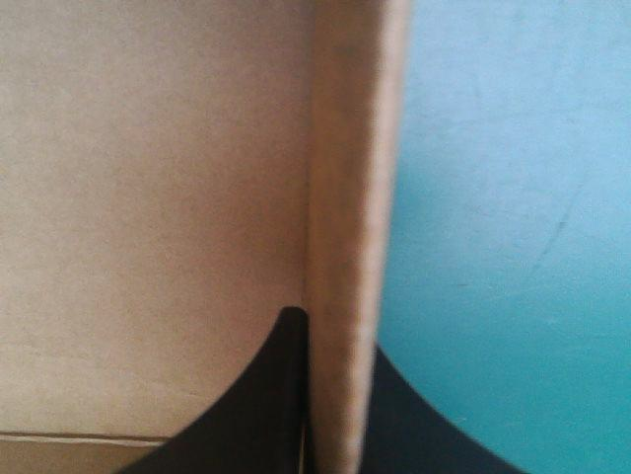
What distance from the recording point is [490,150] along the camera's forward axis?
0.153m

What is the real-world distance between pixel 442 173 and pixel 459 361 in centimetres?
7.0

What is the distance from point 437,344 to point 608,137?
0.286 feet

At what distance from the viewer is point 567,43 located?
144mm

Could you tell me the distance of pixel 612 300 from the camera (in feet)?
0.558

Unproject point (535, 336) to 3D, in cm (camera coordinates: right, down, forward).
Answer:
(7.8, 4.3, 17.4)

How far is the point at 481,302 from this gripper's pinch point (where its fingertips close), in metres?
0.073

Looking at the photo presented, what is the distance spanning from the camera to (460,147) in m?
0.153

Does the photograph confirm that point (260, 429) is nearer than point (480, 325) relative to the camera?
Yes

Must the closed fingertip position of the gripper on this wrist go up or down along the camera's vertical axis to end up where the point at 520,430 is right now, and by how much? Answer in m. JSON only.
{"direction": "down", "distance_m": 0.049}

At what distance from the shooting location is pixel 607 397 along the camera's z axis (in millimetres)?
181

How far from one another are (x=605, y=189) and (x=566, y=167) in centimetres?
1.6

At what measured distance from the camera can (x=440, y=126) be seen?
150mm

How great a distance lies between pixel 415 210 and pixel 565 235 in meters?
0.051

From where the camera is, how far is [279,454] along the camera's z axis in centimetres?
6.2

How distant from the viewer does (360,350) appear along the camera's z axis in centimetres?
9.5

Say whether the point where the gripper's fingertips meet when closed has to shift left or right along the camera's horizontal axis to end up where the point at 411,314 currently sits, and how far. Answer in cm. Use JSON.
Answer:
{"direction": "right", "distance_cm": 3.2}

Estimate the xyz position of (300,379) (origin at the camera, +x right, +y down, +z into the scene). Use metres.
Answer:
(-0.003, 0.030, 0.088)

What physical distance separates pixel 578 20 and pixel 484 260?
7.7cm

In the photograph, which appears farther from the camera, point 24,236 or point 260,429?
point 24,236

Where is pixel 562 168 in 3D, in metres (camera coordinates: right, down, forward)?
(0.079, -0.014, 0.155)

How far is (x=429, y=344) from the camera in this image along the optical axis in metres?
0.173

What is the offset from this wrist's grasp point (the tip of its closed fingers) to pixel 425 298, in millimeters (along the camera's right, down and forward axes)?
(37, -3, 45)

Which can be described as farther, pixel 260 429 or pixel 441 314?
pixel 441 314

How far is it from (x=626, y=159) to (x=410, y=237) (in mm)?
71
